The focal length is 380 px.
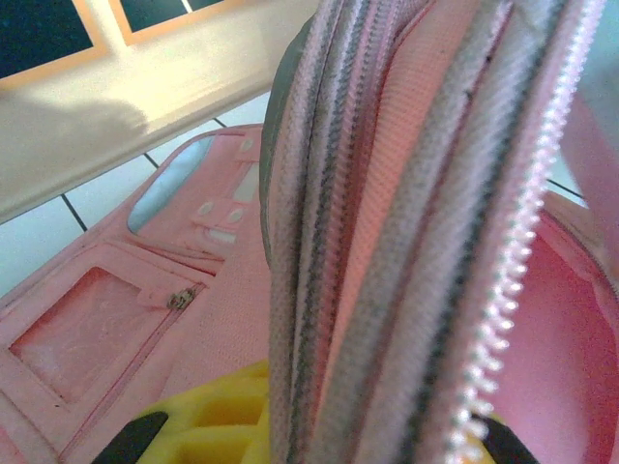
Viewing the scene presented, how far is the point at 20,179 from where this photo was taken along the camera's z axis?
41.2cm

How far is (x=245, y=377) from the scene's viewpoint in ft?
0.254

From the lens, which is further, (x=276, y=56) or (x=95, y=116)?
(x=276, y=56)

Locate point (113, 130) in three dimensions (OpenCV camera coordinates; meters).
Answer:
(-0.230, -0.123, 0.450)

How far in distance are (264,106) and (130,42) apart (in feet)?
0.561

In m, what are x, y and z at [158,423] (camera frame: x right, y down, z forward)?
(-0.024, 0.030, 0.061)

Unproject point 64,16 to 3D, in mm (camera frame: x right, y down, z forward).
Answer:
(-234, -209, 365)

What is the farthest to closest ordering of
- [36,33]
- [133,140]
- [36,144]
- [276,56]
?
[276,56], [133,140], [36,144], [36,33]

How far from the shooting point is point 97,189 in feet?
1.384

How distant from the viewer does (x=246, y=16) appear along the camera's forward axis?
1.599 feet

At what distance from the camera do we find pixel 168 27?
17.01 inches

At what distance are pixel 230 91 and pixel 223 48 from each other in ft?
0.185

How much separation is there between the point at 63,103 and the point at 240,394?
44.5cm

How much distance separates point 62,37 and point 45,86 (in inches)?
2.03

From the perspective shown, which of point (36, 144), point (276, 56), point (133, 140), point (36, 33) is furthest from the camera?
point (276, 56)

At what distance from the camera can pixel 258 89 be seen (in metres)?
0.544

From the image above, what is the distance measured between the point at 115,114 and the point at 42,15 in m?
0.112

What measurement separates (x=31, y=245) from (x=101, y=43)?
0.219 metres

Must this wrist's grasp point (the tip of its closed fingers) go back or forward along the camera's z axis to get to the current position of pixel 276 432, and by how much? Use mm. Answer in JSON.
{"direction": "back", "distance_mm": 36}

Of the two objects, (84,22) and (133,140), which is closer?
(84,22)

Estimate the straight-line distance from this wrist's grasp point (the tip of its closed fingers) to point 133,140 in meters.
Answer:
0.462

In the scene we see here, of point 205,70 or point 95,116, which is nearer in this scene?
point 95,116

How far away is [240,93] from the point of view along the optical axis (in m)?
0.535

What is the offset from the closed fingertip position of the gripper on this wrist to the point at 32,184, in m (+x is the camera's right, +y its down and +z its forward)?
(-0.308, -0.090, 0.328)

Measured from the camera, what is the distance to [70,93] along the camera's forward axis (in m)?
0.401

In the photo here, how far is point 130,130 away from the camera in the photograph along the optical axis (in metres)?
0.464
